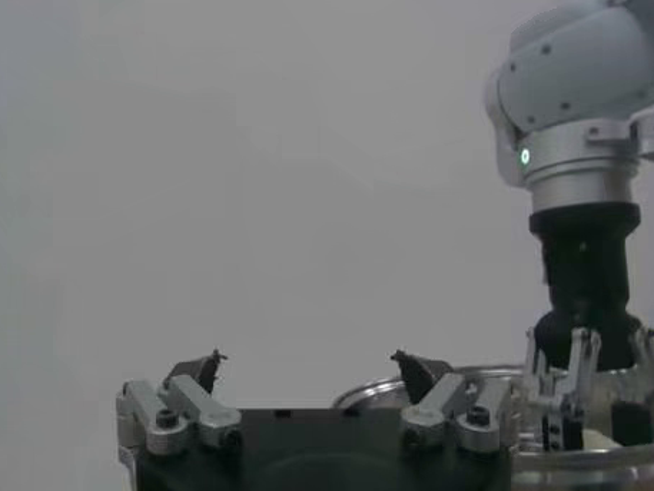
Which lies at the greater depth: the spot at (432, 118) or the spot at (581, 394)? the spot at (432, 118)
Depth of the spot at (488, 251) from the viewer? 794 mm
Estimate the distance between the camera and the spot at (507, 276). 798 mm
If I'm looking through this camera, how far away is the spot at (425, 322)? 761 mm
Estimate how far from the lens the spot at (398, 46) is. 781 mm
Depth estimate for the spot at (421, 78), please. 788 mm
